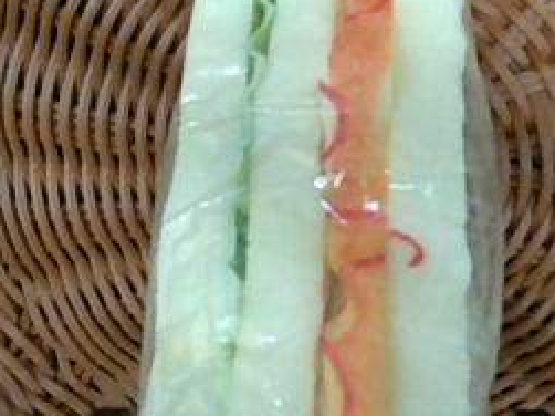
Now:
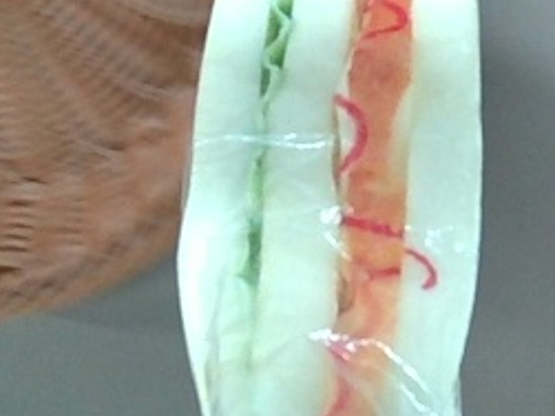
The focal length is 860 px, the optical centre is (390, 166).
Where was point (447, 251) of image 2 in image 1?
moved
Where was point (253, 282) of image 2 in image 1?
moved
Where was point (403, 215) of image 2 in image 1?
moved
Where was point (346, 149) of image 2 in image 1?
moved
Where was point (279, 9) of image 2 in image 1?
moved
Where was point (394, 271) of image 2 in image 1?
moved
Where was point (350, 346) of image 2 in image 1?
moved
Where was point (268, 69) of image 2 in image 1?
moved
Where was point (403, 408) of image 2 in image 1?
moved
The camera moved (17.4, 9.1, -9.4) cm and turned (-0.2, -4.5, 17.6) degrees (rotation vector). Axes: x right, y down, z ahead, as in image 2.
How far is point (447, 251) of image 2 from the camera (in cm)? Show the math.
In image 1: it moved, so can't triangulate
Depth ≈ 13.5 cm
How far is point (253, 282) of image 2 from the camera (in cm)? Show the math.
In image 1: it moved, so can't triangulate
Depth ≈ 13.3 cm
